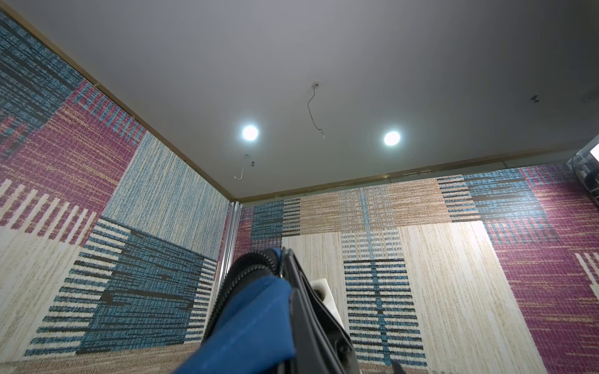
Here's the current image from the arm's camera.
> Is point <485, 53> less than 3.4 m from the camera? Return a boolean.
True
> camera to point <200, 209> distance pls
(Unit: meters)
Roughly 0.69 m from the viewpoint.
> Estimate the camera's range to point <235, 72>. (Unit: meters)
That's 1.61 m.
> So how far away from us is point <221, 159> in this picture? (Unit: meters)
Depth: 2.48 m.
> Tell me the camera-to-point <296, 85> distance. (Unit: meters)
It's about 1.67 m away.
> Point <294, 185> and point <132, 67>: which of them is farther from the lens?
Point <294, 185>, by depth.
